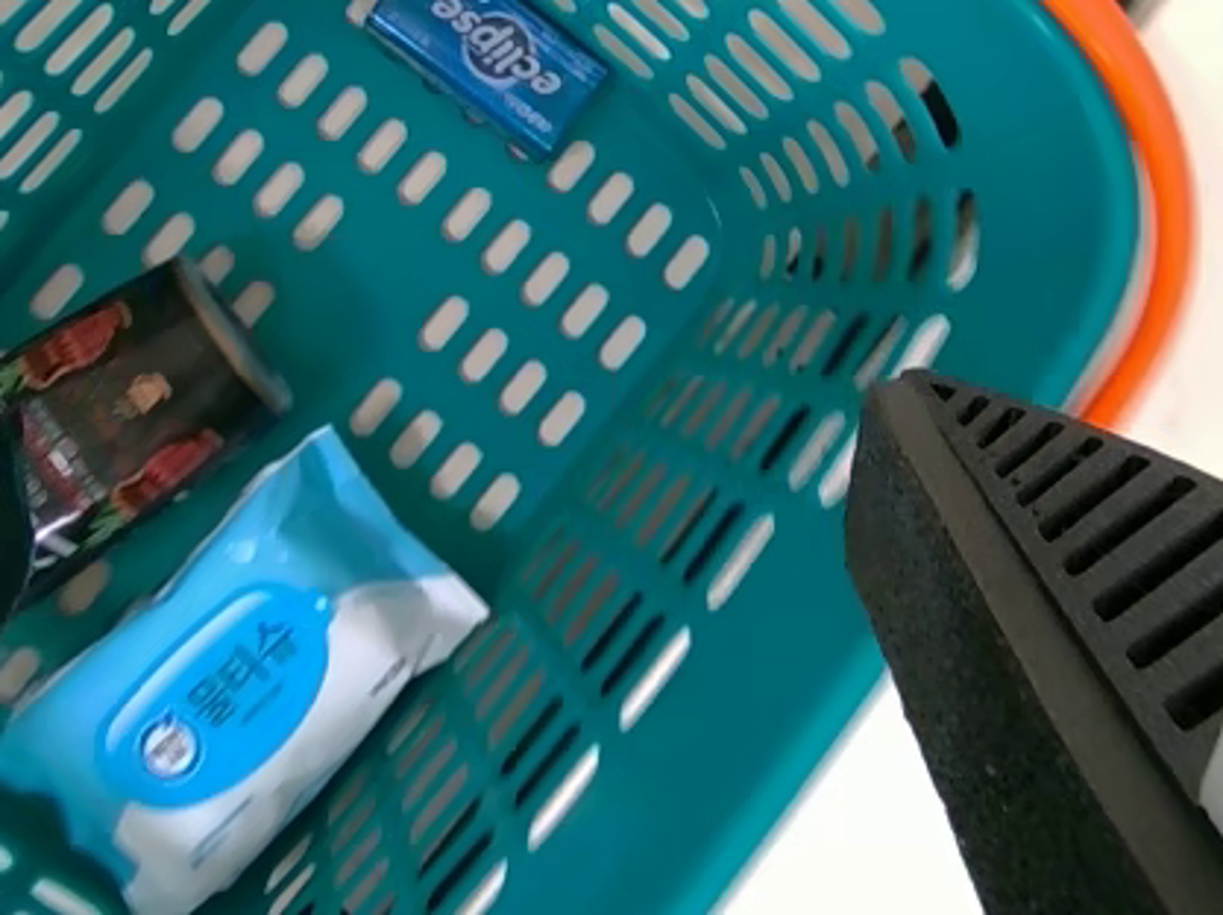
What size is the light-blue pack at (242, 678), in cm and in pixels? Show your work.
Actual size ≈ 13.7 cm
Endpoints: (77, 845), (398, 523)
Size in the image = √((398 − 77)² + (845 − 523)²) = 455 px
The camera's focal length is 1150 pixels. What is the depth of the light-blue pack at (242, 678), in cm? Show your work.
Depth = focal length × actual size / size in the image = 1150 × 13.7 / 455 = 34.6 cm
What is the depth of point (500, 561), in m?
0.395
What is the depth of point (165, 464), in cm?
33.2
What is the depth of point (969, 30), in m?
0.251
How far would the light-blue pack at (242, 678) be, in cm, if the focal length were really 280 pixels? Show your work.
Depth = focal length × actual size / size in the image = 280 × 13.7 / 455 = 8.4 cm
